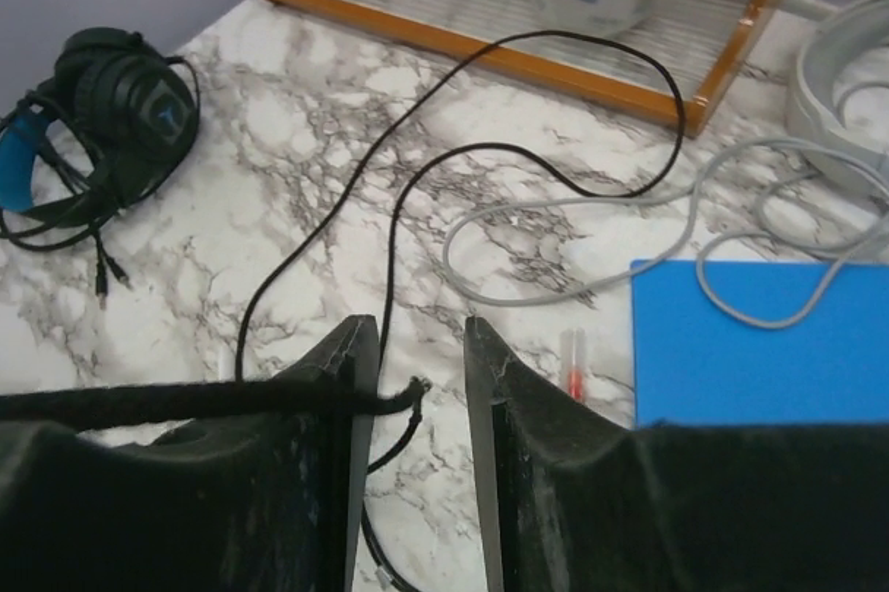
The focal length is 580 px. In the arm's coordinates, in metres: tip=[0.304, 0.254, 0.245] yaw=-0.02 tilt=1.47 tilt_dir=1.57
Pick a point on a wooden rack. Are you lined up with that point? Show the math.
Wooden rack: pixel (600, 85)
Going straight down, the gripper lands at: (501, 505)
Offset right in the image ≈ 0.104 m
Offset up in the image ≈ 0.303 m
Image right, in the arm's axes = (cos(yaw), sin(yaw)) = (cos(-0.02), sin(-0.02)) = (1.000, -0.020)
Image up, in the arm's axes = (-sin(yaw), cos(yaw)) = (0.020, 1.000)
Move = offset right × image right + offset up × image up = 0.104 × (1.000, -0.020) + 0.303 × (0.020, 1.000) = (0.110, 0.301) m
Target = tip + move = (0.304, 0.254) + (0.110, 0.301) = (0.414, 0.555) m
Distance to move = √(0.110² + 0.301²) = 0.320 m
Lined up (within 0.02 m)? 0.320 ≥ 0.02, so no
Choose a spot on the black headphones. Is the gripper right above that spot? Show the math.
Black headphones: pixel (113, 91)
Going straight down, the gripper lands at: (501, 505)
Offset right in the image ≈ -0.291 m
Offset up in the image ≈ 0.313 m
Image right, in the arm's axes = (cos(yaw), sin(yaw)) = (cos(-0.02), sin(-0.02)) = (1.000, -0.020)
Image up, in the arm's axes = (-sin(yaw), cos(yaw)) = (0.020, 1.000)
Move = offset right × image right + offset up × image up = -0.291 × (1.000, -0.020) + 0.313 × (0.020, 1.000) = (-0.285, 0.319) m
Target = tip + move = (0.304, 0.254) + (-0.285, 0.319) = (0.019, 0.573) m
Distance to move = √((-0.285)² + 0.319²) = 0.428 m
Lined up (within 0.02 m)? 0.428 ≥ 0.02, so no
